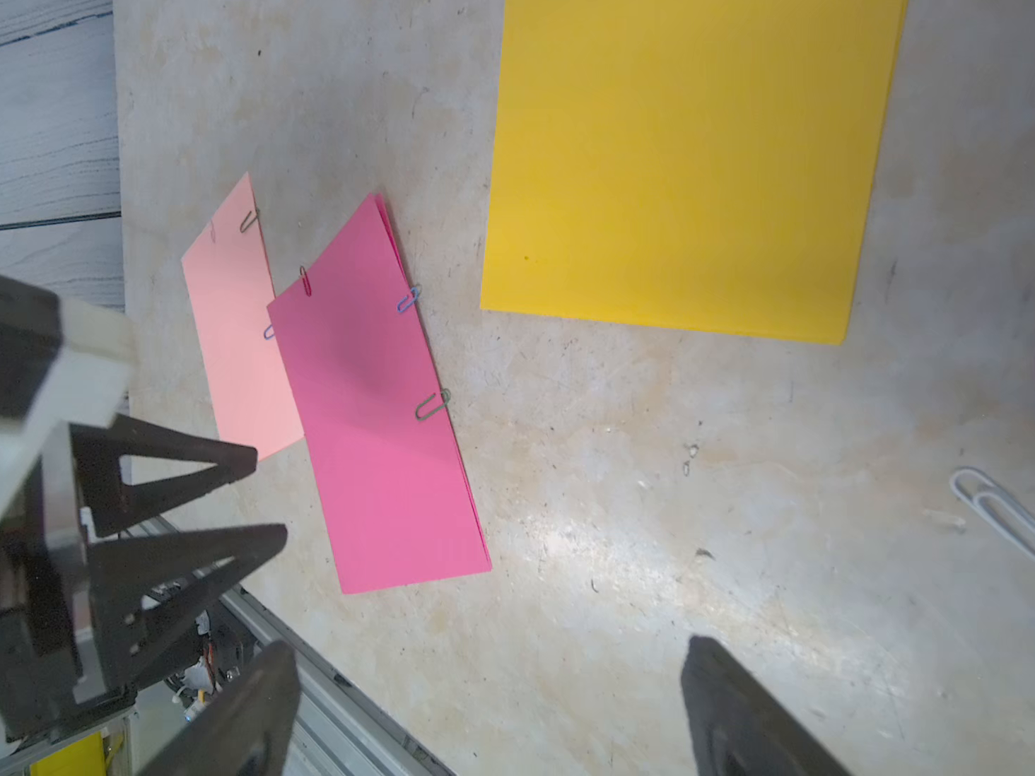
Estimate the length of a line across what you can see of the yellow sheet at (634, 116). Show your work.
Real span ≈ 14.5 cm
Opposite edges: (498, 106), (880, 136)
Apparent span = √((880 - 498)² + (136 - 106)²) = 383 px
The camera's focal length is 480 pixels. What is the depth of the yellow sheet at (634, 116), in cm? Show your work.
Distance = focal length × real span / apparent span = 480 × 14.5 / 383 = 18.2 cm
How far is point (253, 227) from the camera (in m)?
0.37
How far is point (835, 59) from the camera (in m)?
0.14
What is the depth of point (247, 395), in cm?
39.5
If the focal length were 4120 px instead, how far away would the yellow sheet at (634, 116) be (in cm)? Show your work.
Distance = focal length × real span / apparent span = 4120 × 14.5 / 383 = 156.0 cm
